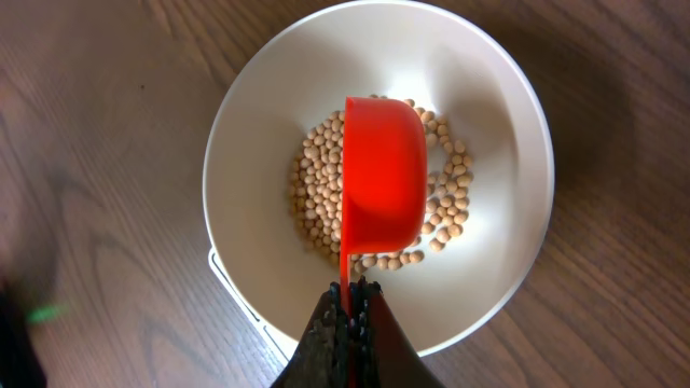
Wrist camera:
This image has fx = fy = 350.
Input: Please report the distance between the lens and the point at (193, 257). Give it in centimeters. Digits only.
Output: 31.4
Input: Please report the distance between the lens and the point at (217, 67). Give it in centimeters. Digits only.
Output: 31.4
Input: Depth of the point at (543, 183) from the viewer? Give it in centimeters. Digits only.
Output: 13.2
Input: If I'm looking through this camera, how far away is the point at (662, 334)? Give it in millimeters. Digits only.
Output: 197
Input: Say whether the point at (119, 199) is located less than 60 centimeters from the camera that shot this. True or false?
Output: True.
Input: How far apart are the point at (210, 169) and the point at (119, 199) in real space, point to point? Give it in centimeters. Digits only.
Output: 22.4
